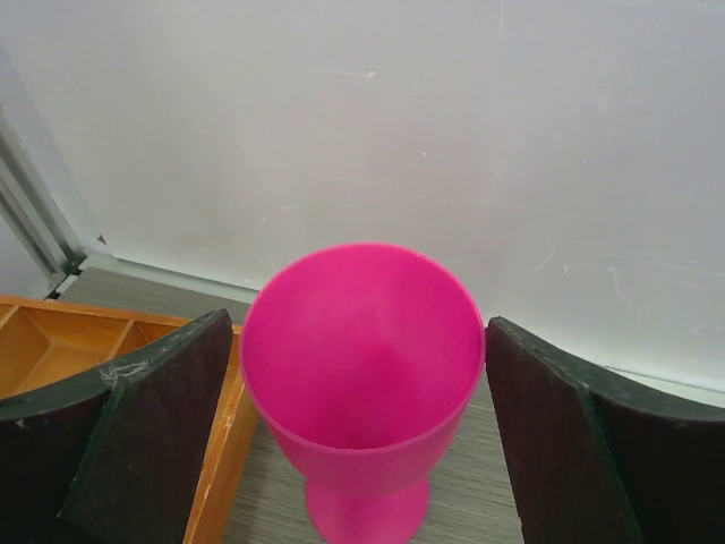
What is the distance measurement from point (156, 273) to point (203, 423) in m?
0.312

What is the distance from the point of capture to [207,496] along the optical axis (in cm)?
22.1

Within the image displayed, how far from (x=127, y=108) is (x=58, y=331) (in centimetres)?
16.7

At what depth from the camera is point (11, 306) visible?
0.985 feet

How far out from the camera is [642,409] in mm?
73

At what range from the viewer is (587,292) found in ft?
0.984

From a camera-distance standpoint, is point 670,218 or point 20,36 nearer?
point 670,218

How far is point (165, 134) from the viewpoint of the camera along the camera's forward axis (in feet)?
0.972

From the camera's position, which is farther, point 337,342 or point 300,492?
point 300,492

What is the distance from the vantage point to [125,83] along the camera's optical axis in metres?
0.276

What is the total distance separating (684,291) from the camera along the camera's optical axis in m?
0.279

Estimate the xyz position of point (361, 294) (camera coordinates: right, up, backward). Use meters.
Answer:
(0.000, -0.008, -0.182)

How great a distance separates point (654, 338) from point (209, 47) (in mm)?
347

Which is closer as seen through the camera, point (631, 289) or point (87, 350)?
point (631, 289)

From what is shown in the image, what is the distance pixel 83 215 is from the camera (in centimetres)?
39.2

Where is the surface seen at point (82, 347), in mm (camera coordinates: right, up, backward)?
(-208, -54, -325)

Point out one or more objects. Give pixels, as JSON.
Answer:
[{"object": "pink wine glass", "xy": [363, 340]}]

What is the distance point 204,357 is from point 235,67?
19.1cm
